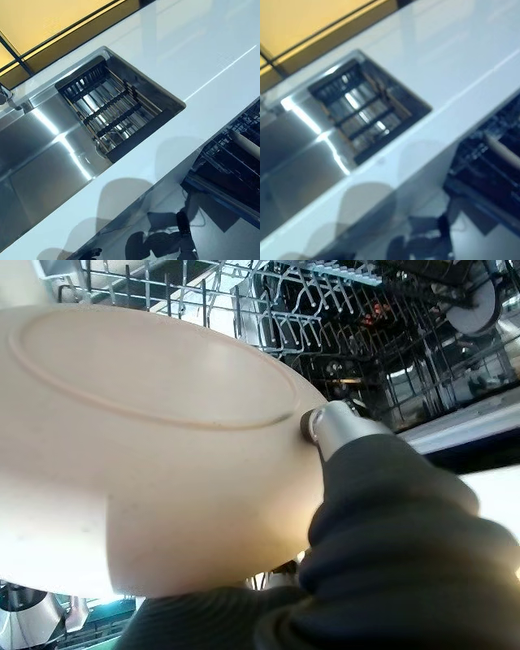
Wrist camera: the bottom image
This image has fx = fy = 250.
Let me know the depth of the spot at 46,500.
Answer: ~6.7 cm.
How far away does the spot at 228,491 sit from the point where this was shot?
Answer: ~8.0 cm.
Give me the range from the camera to the spot at 433,299.
Answer: ~30.5 cm.
From this vantage point, how far off is the spot at 182,537?
Answer: ~7.3 cm.
Tell me how far into the scene the spot at 122,523 sits, measured from the camera.
Answer: ~6.9 cm.
Is the spot at 458,296 out past 19 cm from the camera?
Answer: Yep.
What is the distance between the camera and the spot at 56,554?
Answer: ~6.7 cm.
dist the spot at 182,537 to the spot at 56,554?
Answer: ~3.3 cm.
